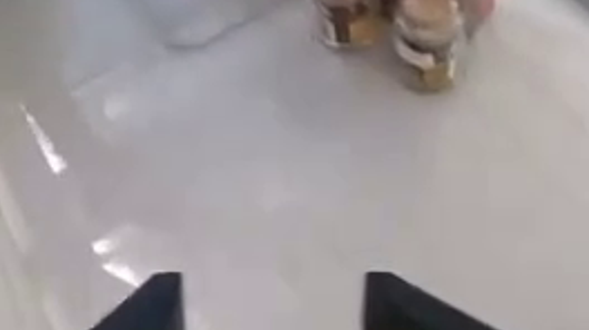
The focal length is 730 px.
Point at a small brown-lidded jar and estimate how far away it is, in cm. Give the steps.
Pixel: (431, 16)
Edges: (393, 35), (465, 35)
Size in the image = 465 - 393 = 72 px
Physical size ~ 4.0 cm
Depth = focal length * physical size / size in the image = 730 * 4.0 / 72 = 40.6 cm
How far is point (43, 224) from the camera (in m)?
0.46
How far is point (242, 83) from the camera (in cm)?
48.0
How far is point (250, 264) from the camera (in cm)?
41.3
